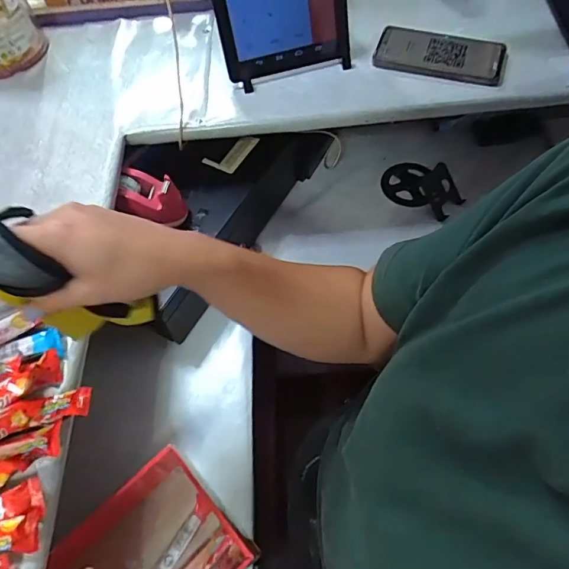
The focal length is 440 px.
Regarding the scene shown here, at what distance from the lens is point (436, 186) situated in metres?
0.70

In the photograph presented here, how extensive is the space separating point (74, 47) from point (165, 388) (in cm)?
51.4

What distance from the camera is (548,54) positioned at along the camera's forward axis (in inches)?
22.58

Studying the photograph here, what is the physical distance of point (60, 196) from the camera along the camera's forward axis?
516 millimetres

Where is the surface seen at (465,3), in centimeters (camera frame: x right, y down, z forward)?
(26.2, -40.5, 63.9)

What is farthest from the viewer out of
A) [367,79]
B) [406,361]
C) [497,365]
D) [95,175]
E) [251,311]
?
[367,79]

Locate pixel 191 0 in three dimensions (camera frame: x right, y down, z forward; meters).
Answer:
(-0.141, -0.429, 0.670)

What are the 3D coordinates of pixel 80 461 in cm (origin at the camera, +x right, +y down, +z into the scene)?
(-25.6, 22.2, 55.7)

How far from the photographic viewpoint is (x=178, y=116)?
58.2 centimetres

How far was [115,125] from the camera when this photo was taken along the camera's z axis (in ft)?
1.87

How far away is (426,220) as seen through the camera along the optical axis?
0.71 m

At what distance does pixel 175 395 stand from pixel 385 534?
0.37 metres

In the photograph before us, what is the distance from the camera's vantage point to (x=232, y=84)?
587 mm

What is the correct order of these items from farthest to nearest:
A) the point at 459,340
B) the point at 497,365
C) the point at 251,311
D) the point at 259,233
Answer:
the point at 259,233
the point at 251,311
the point at 459,340
the point at 497,365

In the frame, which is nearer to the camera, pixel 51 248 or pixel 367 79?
pixel 51 248

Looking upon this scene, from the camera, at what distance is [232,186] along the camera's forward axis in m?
0.62

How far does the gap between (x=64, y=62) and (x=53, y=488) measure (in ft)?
1.87

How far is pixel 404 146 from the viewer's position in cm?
76.3

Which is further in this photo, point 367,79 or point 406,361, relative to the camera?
point 367,79

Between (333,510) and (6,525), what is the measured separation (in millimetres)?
257

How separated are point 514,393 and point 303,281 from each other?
0.677 feet

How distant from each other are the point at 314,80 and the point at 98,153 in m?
0.29

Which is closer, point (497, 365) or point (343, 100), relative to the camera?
point (497, 365)
